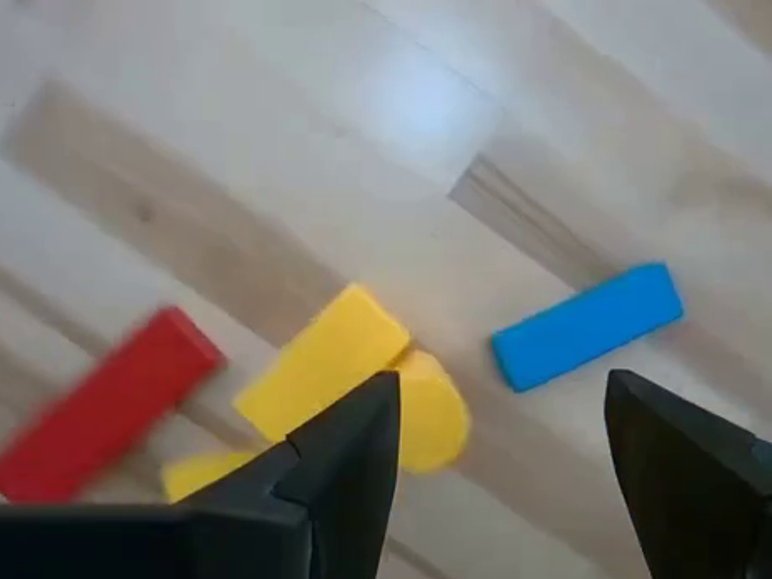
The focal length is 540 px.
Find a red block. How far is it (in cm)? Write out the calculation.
Location: (105, 406)
Edges: (77, 385), (132, 448)
Apparent span = sqrt((132 - 77)^2 + (448 - 385)^2) = 84 px
Physical span: about 3.0 cm
Depth = focal length * physical span / apparent span = 540 * 3.0 / 84 = 19.3 cm
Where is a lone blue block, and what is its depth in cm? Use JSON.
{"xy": [587, 326], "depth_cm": 21.1}
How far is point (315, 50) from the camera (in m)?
0.212
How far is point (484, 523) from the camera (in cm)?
22.7
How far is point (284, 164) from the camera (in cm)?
21.3
